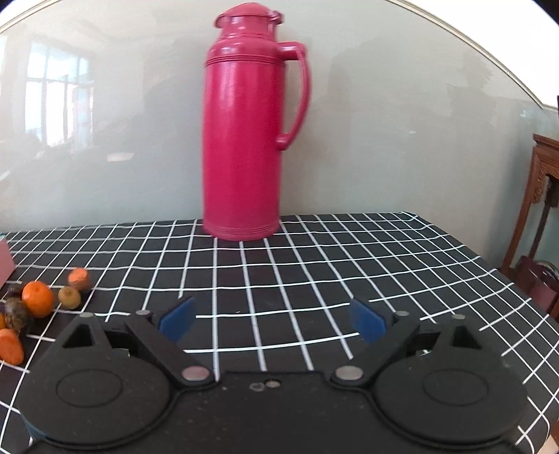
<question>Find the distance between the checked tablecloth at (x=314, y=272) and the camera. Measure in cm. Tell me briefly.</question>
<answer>33.2 centimeters from the camera.</answer>
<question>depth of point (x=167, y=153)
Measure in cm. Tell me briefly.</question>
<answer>About 43.8 centimeters from the camera.</answer>
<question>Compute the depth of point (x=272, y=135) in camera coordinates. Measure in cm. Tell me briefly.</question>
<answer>36.0 centimeters, roughly.</answer>
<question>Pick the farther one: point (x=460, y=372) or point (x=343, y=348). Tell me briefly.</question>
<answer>point (x=343, y=348)</answer>
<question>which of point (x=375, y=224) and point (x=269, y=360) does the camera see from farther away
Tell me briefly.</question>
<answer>Farther: point (x=375, y=224)</answer>
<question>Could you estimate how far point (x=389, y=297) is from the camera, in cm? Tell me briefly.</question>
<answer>Depth: 28.5 centimeters.</answer>
